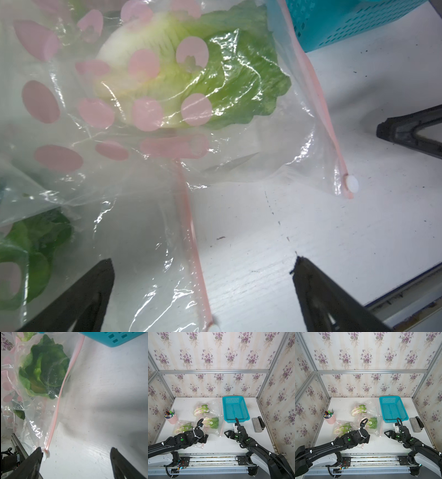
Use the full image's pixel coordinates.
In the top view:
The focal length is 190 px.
> Quick one: lateral offset from the jaws to the pink zip strip at (195, 258)? I need it in m.
left: 0.010
> What's the along-axis gap between the gripper tips and the pink zip strip at (195, 258)? I need it in m.
0.073
